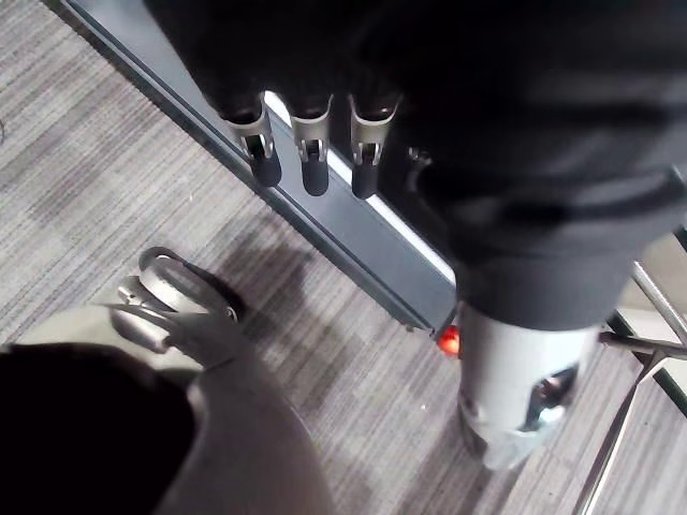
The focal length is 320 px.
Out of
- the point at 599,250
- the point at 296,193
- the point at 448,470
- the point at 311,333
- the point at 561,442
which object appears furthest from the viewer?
the point at 561,442

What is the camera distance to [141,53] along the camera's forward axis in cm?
42.8

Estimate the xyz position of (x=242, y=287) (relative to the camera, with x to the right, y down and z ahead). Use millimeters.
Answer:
(-198, 35, 579)

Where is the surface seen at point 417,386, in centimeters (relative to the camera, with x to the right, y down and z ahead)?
(13.1, 24.7, 67.2)

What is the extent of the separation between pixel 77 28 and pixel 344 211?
525 mm

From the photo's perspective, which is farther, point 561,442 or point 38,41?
point 561,442

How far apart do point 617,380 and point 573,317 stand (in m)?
1.019

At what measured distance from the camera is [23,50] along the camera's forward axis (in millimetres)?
495

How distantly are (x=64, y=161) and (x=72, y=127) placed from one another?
56 millimetres

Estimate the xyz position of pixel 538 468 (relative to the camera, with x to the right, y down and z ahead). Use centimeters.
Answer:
(42.4, 46.2, 75.0)

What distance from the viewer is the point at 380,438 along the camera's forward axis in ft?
2.116

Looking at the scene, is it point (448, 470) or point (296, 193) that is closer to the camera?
point (296, 193)

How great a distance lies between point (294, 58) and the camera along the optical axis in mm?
74

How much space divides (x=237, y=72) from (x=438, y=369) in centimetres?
69.4

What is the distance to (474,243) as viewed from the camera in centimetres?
7.2

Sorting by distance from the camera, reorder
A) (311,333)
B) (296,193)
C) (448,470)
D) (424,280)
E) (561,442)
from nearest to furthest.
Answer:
(296,193)
(424,280)
(311,333)
(448,470)
(561,442)

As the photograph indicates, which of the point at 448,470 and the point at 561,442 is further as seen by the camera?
the point at 561,442

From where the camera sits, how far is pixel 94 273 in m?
0.515

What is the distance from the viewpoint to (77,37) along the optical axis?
0.519 m

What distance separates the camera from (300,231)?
1.996 feet

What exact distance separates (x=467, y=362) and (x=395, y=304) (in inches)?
16.97

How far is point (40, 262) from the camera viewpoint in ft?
1.620

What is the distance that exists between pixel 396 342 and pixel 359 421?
0.547 ft
